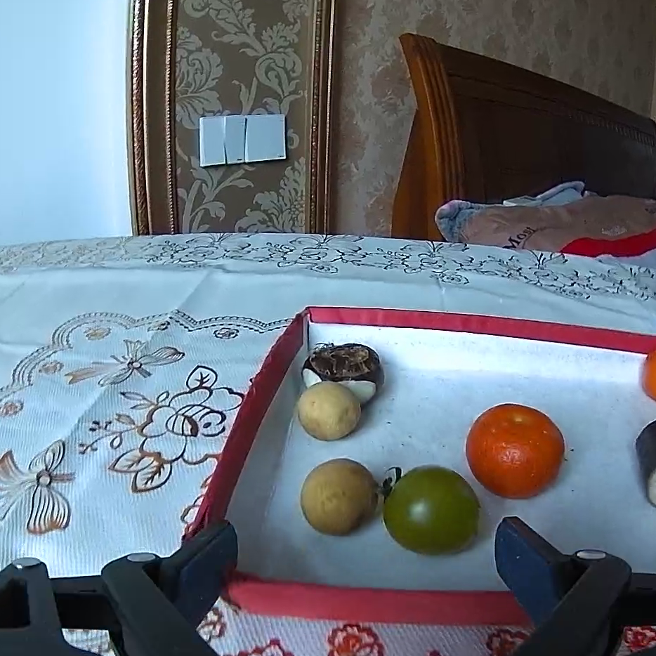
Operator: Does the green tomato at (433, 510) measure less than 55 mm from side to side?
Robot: yes
